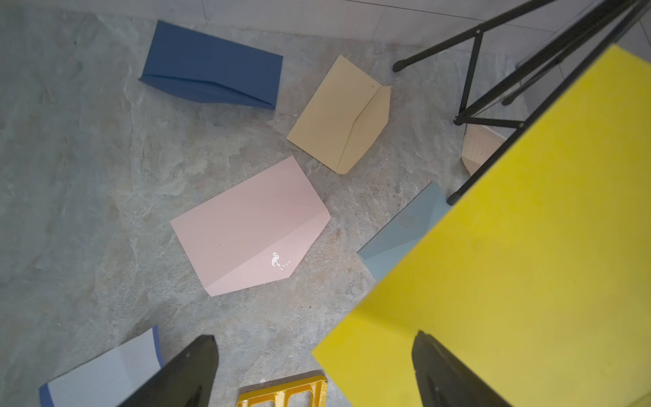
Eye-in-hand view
Input: What's the straight-line gap from fingertip to the yellow envelope seen at 340,124?
Options: 226 mm | 400 mm
Output: 400 mm
